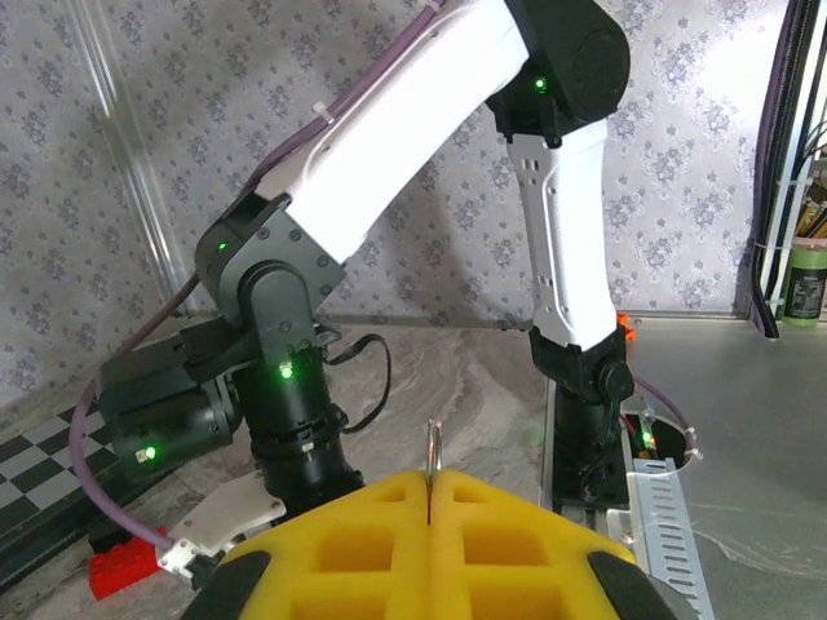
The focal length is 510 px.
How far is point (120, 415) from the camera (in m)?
0.268
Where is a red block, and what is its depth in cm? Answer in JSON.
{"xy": [131, 562], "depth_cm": 44.3}
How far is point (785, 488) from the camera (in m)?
0.470
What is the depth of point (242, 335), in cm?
28.1
